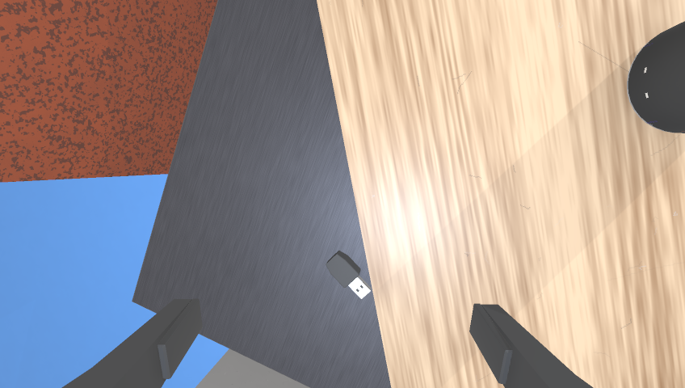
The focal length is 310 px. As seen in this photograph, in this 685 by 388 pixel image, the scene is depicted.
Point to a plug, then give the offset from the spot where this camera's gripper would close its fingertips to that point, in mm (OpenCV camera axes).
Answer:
(347, 273), offset (5, 6, 77)

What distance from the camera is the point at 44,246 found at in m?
1.18

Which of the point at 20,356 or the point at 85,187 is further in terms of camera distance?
the point at 20,356

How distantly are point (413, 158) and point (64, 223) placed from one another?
147.0cm

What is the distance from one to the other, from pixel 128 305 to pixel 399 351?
1.31m

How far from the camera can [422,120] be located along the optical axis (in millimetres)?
179

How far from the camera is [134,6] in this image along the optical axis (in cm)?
40.6

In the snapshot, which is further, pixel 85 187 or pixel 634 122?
pixel 85 187

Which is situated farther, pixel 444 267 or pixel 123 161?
pixel 123 161

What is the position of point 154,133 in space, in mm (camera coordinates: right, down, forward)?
(-319, -102, 522)

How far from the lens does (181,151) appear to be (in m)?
0.21

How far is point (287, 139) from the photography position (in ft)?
0.64

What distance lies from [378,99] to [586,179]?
4.83 inches

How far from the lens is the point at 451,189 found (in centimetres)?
18.0

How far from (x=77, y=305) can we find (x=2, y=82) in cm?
123.9

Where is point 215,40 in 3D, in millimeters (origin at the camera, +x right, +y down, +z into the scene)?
(-81, -97, 195)

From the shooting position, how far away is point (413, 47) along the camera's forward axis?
0.577 feet

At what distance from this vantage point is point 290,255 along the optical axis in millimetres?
201
